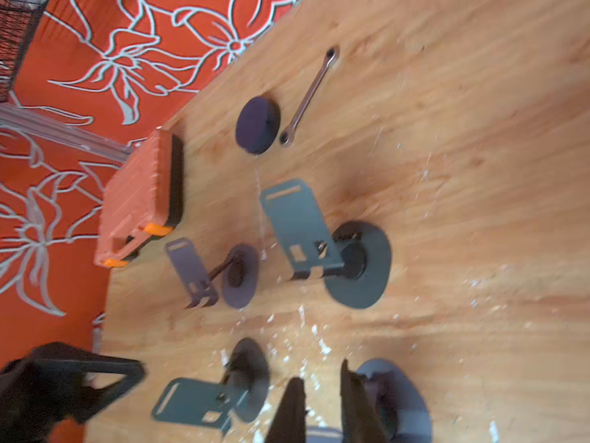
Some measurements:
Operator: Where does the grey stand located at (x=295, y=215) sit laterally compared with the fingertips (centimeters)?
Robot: left: 2.6 centimeters
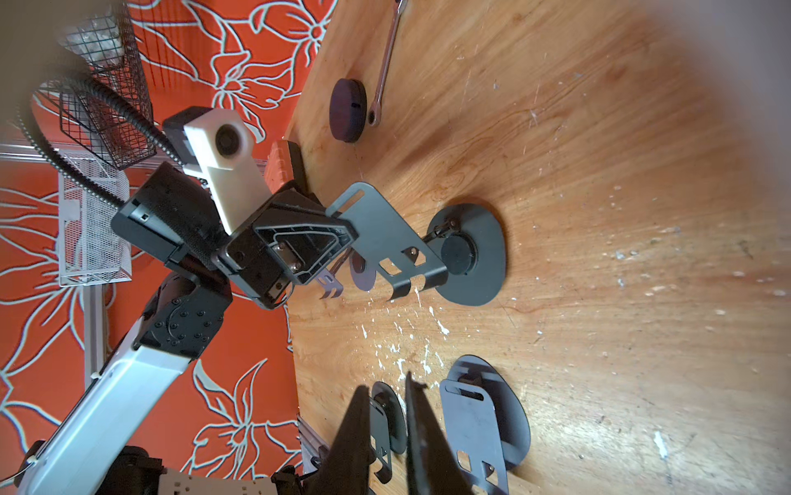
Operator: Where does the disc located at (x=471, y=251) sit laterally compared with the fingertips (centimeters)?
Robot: right: 7.1 centimeters
